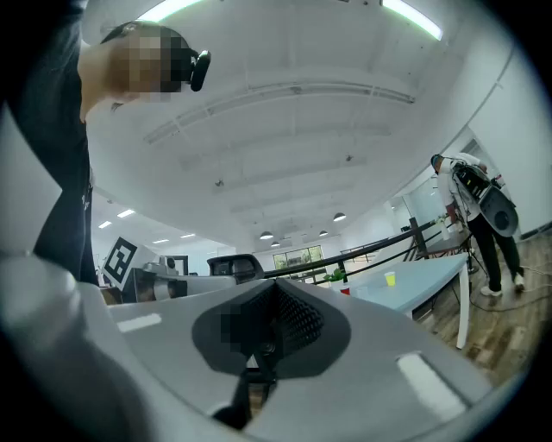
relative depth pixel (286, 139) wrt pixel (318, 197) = -8.9 ft
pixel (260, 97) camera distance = 5.6 ft
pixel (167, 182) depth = 8.1 ft
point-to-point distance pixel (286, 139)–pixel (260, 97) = 4.0 ft
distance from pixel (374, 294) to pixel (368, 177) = 16.3 ft
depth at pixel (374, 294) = 2.0 ft
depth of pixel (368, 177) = 13.7 ft
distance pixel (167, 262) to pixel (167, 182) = 11.1 ft
